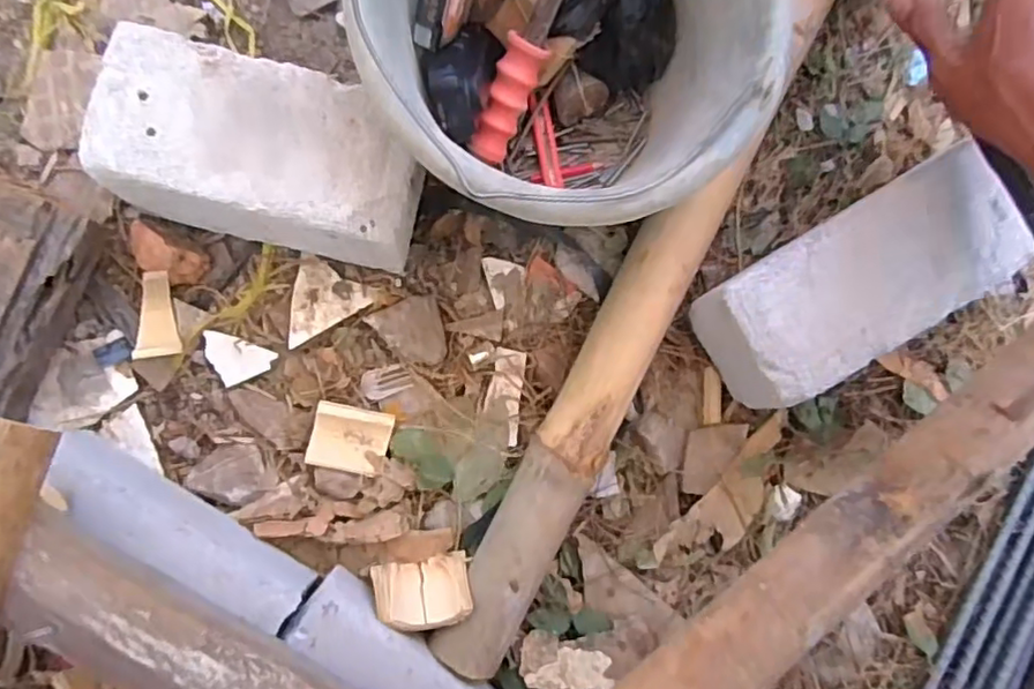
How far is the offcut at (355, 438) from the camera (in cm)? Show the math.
Edge pixels: (311, 431), (388, 448)
True size ≈ 6.0 cm
Size in pixels = sqrt((388 - 311)^2 + (448 - 431)^2) = 79 px
Focal length ≈ 700 px
Depth = focal length * true size / size in pixels = 700 * 6.0 / 79 = 53.2 cm
